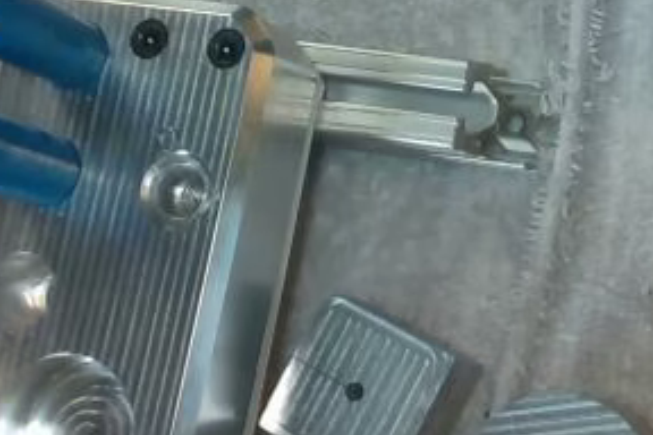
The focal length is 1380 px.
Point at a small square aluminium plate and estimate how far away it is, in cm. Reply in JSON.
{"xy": [361, 393], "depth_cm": 35.3}
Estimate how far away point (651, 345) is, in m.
0.360
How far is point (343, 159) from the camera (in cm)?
39.4
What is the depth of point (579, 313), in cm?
36.7
